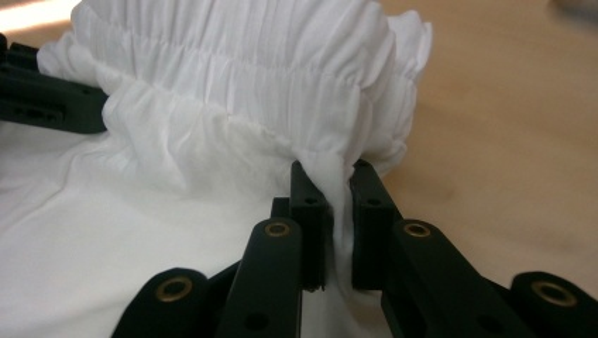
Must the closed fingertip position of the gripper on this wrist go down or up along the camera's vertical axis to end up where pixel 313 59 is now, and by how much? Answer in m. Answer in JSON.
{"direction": "up", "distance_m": 0.039}

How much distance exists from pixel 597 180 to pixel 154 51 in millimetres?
209

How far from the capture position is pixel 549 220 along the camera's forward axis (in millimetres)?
138

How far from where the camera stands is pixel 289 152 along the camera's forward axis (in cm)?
10.0

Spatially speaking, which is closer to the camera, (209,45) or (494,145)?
(209,45)

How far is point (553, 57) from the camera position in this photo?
18.4 centimetres

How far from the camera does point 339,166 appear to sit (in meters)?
0.086

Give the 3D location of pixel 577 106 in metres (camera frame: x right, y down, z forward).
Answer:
(0.150, -0.034, 0.164)

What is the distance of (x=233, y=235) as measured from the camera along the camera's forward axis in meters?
0.117

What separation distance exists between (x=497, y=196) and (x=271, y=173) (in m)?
0.112

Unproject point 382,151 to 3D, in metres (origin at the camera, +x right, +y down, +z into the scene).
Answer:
(0.028, -0.006, 0.103)

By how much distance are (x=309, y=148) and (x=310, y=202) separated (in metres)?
0.021

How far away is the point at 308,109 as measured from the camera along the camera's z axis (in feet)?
0.305

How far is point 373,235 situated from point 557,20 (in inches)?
8.88

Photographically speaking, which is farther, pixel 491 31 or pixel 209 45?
pixel 491 31

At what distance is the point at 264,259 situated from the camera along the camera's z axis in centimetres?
6.0

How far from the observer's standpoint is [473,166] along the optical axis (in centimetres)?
15.6

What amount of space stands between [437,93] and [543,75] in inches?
2.40

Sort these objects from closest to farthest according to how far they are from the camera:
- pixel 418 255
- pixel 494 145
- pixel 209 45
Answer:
1. pixel 418 255
2. pixel 209 45
3. pixel 494 145

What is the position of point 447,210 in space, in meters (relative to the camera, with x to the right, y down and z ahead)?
(0.072, 0.020, 0.147)

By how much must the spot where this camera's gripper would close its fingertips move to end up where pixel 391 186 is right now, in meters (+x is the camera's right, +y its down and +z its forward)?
(0.039, 0.003, 0.045)

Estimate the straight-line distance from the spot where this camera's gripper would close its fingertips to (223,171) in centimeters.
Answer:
4.0

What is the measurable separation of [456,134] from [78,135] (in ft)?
0.674

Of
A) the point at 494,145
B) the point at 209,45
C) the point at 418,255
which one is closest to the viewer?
the point at 418,255

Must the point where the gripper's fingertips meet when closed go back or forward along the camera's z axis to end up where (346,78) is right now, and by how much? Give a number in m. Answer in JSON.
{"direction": "back", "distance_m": 0.024}

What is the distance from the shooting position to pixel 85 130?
16.3cm

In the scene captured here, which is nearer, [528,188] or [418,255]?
[418,255]
